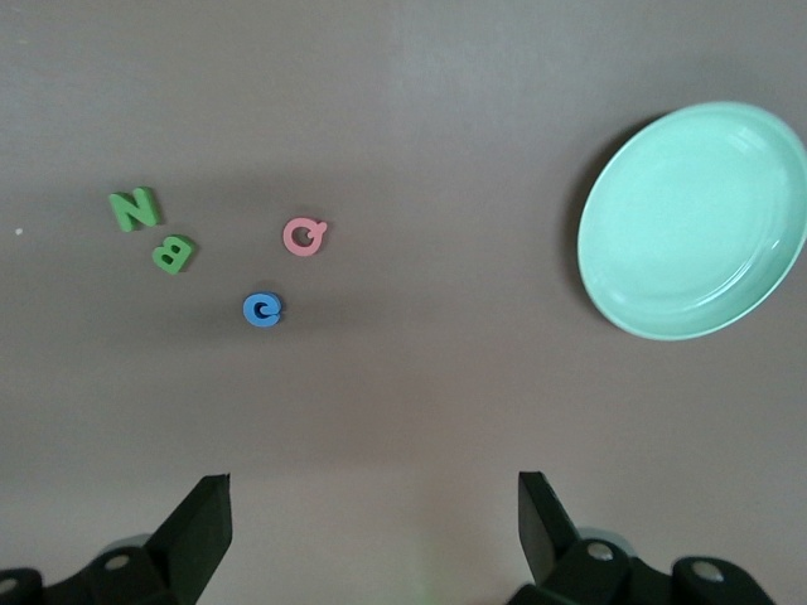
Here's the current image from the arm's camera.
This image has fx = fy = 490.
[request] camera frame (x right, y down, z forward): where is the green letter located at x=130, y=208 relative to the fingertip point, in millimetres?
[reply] (-212, -137, 228)
